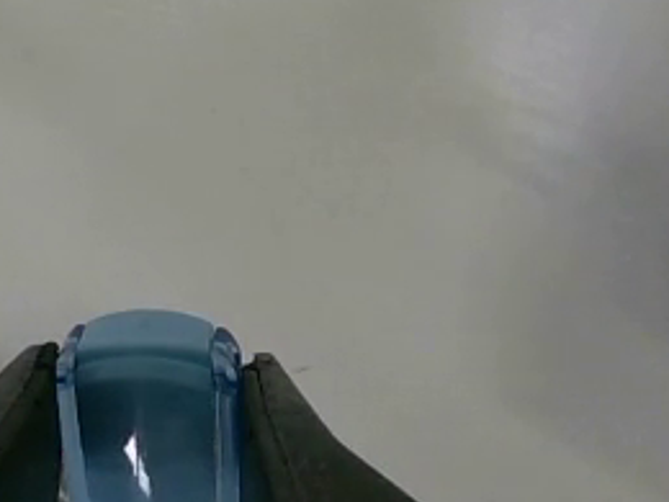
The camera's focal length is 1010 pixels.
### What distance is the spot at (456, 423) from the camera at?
0.288m

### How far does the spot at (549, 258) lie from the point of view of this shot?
0.251m

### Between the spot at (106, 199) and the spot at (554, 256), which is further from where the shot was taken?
the spot at (106, 199)

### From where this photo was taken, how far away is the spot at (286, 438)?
0.106m

